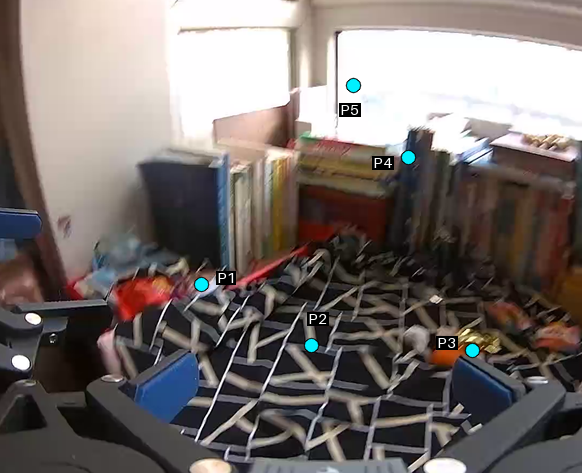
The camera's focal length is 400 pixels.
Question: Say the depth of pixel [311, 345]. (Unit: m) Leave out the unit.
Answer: 0.602

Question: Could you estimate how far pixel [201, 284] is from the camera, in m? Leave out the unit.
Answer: 0.670

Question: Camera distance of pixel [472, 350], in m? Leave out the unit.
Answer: 0.550

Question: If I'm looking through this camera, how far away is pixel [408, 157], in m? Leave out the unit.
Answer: 0.728

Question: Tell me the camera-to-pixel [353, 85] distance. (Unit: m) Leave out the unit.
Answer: 1.071

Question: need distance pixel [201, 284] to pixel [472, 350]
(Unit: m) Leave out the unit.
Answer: 0.455

